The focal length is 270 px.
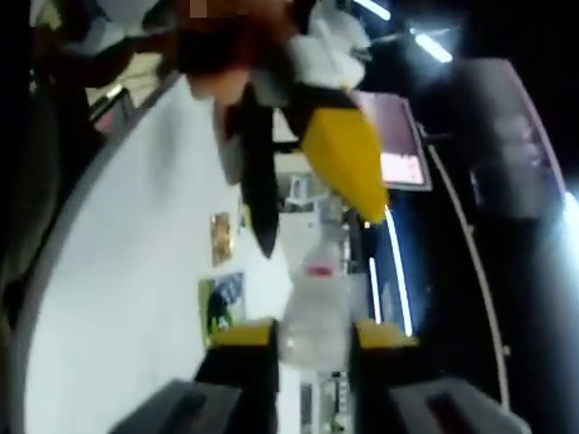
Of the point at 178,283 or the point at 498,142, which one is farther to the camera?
the point at 498,142

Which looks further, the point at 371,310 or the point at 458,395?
the point at 371,310

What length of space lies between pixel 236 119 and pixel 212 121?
0.149m

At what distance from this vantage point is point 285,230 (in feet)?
10.315

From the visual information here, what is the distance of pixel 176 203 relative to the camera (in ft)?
0.748

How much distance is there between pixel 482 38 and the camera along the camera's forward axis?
5.851ft

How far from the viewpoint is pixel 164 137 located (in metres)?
0.203

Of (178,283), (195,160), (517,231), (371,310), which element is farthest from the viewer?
(371,310)

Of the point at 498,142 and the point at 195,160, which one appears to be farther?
the point at 498,142

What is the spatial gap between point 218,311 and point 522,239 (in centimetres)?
279.9

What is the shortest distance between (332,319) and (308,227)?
9.946 feet

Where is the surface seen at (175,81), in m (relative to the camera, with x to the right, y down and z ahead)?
(-0.110, -0.123, 0.209)

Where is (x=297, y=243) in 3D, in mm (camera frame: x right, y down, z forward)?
(84, 295, 3014)

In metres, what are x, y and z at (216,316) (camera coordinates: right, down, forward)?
(-0.087, 0.115, 0.285)

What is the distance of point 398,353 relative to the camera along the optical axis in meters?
0.075

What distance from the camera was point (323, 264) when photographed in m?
0.159

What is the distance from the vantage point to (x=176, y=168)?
0.228 m

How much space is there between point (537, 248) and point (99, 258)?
278.5cm

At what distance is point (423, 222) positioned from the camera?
4200 mm

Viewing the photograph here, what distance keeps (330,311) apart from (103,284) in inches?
5.24

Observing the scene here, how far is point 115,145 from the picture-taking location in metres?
0.149

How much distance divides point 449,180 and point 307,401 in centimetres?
345.1

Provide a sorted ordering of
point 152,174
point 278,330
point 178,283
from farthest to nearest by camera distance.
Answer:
point 178,283, point 152,174, point 278,330
